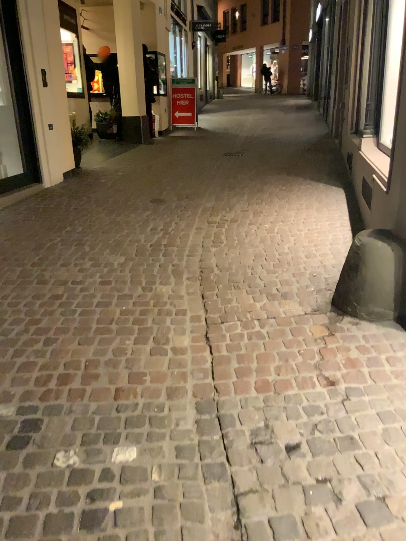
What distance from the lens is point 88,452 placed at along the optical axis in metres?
1.72

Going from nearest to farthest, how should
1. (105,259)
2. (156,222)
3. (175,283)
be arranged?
(175,283) → (105,259) → (156,222)

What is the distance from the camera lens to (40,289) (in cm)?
301

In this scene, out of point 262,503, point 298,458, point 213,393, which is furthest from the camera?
point 213,393

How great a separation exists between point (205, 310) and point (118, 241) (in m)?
1.42

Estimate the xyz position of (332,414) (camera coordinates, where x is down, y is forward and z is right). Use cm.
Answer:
(63, 188, 55)

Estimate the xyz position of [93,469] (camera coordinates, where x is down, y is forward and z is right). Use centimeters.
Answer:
(75, 164, -40)

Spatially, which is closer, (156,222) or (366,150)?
(366,150)

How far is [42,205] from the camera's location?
491 cm

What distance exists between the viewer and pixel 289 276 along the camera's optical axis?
10.1ft

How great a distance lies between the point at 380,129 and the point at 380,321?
252 centimetres

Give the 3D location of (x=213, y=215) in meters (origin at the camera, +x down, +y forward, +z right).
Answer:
(-0.49, 4.50, 0.12)

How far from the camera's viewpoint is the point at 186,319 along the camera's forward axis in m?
2.69

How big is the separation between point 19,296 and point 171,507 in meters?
1.88

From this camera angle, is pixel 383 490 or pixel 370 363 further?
pixel 370 363

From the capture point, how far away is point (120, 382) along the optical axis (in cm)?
213

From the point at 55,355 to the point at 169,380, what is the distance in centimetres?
64

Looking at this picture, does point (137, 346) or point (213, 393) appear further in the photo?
point (137, 346)

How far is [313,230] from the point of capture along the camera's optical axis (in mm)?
3869

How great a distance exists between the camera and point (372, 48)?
15.2 ft

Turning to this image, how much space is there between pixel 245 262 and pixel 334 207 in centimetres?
152

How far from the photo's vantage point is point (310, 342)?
2.38 metres

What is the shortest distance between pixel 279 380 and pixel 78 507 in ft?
3.36
